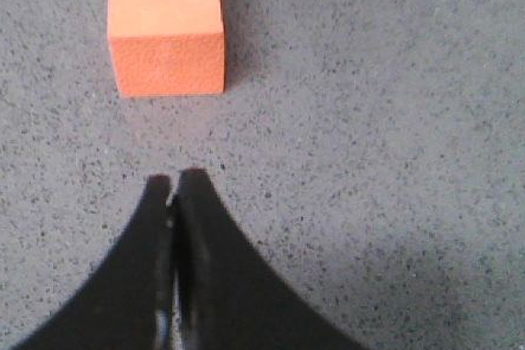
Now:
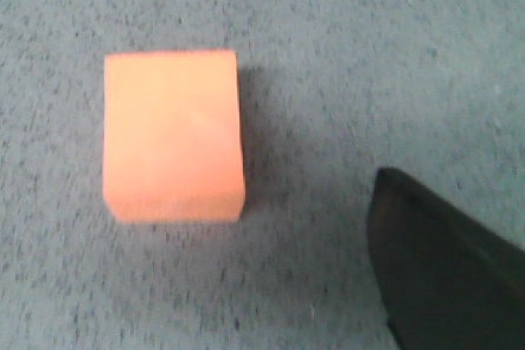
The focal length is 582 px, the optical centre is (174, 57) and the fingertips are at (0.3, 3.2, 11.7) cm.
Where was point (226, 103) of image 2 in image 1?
out of view
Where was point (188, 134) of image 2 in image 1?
out of view
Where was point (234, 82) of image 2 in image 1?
out of view
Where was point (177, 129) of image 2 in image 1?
out of view
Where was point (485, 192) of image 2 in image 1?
[436, 69]
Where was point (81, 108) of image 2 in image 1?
[89, 20]
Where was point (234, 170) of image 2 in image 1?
[214, 19]
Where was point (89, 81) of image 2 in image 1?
[96, 2]
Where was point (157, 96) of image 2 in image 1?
out of view
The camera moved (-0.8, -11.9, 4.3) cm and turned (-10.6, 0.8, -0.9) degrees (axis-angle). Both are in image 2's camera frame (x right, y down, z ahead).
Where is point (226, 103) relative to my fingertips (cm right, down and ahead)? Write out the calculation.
Same point in image 1: out of view, so can't triangulate
Depth by eye ~ 25.0 cm
Right of the camera = (x - centre x) * depth / focal length = (226 - 174) * 25.0 / 582 = 2.2 cm
Down from the camera = (y - centre y) * depth / focal length = (103 - 57) * 25.0 / 582 = 2.0 cm
From the fingertips = (right, down, depth) - fingertips = (2.2, 2.0, 25.0) - (0.3, 3.2, 11.7) = (1.9, -1.2, 13.3) cm
Between the fingers? no
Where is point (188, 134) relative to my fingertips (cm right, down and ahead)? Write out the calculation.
Same point in image 1: out of view, so can't triangulate
Depth by eye ~ 24.5 cm
Right of the camera = (x - centre x) * depth / focal length = (188 - 174) * 24.5 / 582 = 0.6 cm
Down from the camera = (y - centre y) * depth / focal length = (134 - 57) * 24.5 / 582 = 3.2 cm
From the fingertips = (right, down, depth) - fingertips = (0.6, 3.2, 24.5) - (0.3, 3.2, 11.7) = (0.3, 0.0, 12.8) cm
Between the fingers? no
